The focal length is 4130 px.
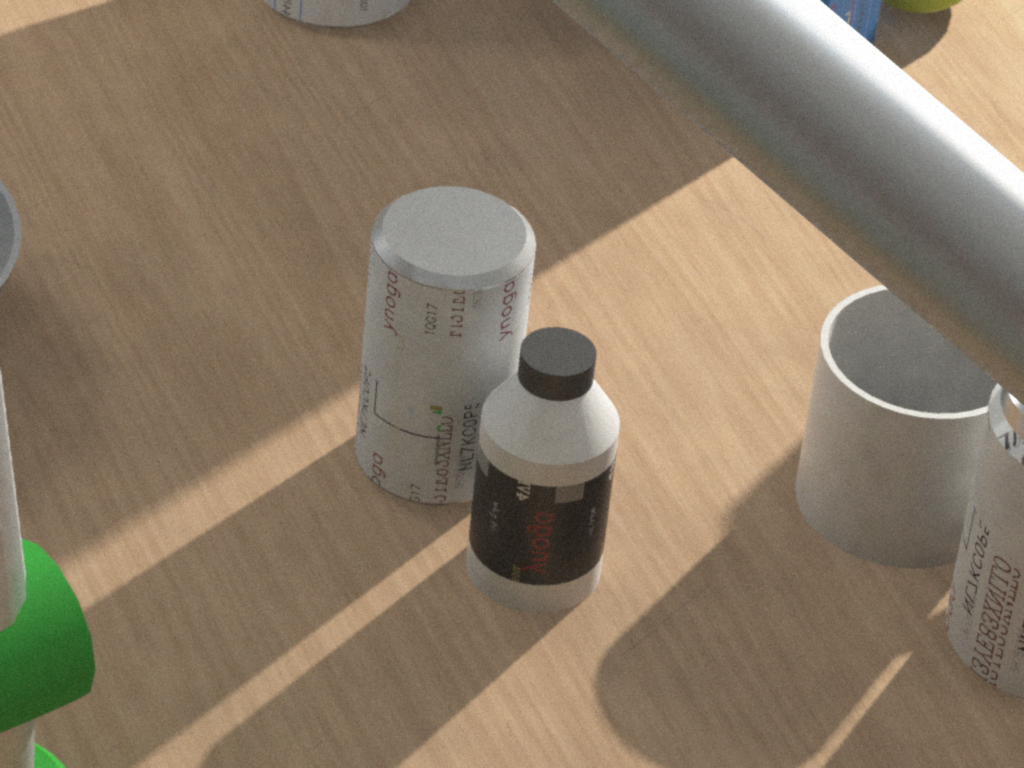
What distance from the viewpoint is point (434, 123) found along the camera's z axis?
191.2 centimetres

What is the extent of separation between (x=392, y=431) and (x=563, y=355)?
106mm

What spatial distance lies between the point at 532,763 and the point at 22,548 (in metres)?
0.250

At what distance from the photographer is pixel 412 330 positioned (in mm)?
1648

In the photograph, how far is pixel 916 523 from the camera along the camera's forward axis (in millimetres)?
1687

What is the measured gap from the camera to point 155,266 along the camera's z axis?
71.43 inches

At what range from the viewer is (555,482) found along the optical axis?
63.74 inches

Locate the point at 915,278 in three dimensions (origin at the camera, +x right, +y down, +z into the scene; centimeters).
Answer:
(10.9, -2.9, 112.0)

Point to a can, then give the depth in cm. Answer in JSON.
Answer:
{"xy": [439, 336], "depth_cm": 164.5}

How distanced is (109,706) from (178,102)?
0.398 metres

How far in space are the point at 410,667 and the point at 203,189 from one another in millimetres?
317

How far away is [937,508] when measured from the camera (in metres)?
1.683

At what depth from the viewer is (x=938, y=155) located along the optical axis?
111.7 cm

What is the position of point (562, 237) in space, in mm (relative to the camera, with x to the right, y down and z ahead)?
(23, -66, 1854)

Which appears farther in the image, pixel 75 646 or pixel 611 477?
pixel 611 477

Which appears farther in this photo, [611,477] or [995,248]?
[611,477]

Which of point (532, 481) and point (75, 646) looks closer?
point (75, 646)

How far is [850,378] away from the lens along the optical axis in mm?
1737
